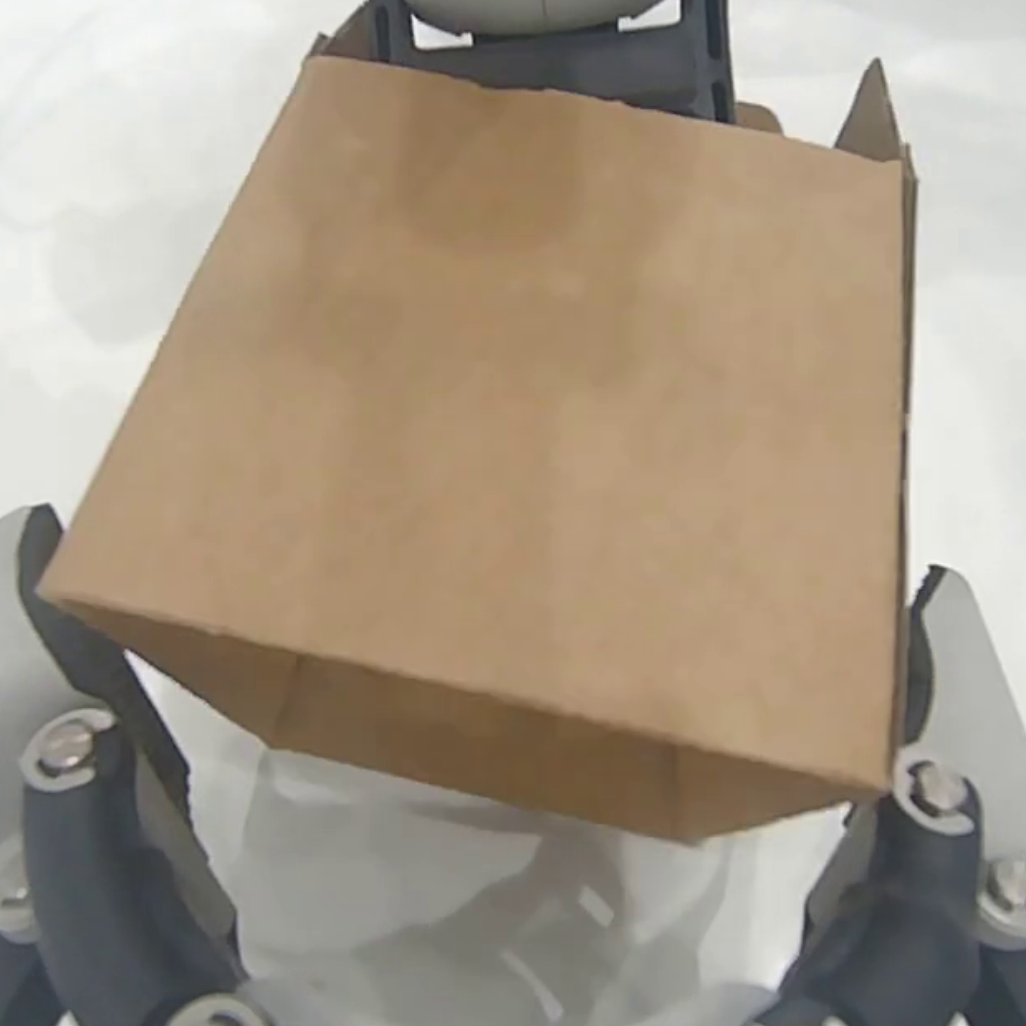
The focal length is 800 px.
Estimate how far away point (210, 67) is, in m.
0.246
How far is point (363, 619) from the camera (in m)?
0.079
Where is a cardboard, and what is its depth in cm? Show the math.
Position in the image: (505, 467)
Edges: (135, 399), (904, 463)
Apparent span = √((904 - 135)² + (463 - 399)²) = 772 px
Actual span ≈ 8.6 cm
Distance = focal length × actual span / apparent span = 800 × 8.6 / 772 = 8.9 cm
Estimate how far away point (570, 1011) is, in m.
0.128
